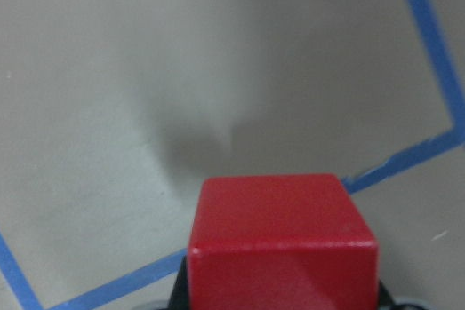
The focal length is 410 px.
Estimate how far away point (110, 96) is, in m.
0.200
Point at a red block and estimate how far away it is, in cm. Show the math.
Position in the image: (284, 249)
Endpoints: (188, 257), (377, 257)
Apparent size = 377 - 188 = 189 px
Physical size ~ 4.8 cm
Distance = focal length * physical size / apparent size = 410 * 4.8 / 189 = 10.4 cm
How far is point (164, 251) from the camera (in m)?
0.211
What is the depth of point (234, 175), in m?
0.205
